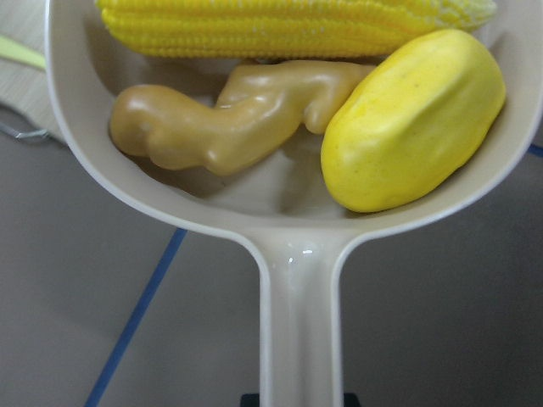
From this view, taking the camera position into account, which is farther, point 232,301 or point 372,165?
point 232,301

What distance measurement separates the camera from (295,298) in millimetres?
137

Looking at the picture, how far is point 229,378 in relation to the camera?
30.4cm

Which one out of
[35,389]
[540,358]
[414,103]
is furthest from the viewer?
[35,389]

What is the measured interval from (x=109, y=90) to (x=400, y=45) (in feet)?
0.471

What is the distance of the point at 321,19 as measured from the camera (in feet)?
0.585

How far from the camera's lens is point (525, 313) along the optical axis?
0.291 meters

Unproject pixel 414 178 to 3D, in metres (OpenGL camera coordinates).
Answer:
(0.062, 0.012, -0.172)

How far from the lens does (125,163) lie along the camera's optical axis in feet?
0.590

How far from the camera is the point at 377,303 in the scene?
11.99 inches

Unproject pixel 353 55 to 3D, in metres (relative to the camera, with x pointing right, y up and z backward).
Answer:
(0.041, 0.075, -0.196)

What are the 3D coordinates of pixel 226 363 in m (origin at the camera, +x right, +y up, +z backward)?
(-0.035, -0.123, -0.307)

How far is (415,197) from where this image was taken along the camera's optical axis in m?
0.176

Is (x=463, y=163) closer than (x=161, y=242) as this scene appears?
Yes

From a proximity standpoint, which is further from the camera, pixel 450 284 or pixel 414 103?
pixel 450 284

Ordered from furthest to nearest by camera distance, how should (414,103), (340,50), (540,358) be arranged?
(540,358), (340,50), (414,103)

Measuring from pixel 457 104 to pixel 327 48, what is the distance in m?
0.066

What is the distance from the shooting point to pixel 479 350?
11.33 inches

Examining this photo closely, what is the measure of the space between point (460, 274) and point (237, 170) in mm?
208

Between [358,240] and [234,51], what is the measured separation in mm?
111

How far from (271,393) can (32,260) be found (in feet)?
0.996

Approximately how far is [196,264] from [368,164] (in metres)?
0.204

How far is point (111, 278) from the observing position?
0.336 metres
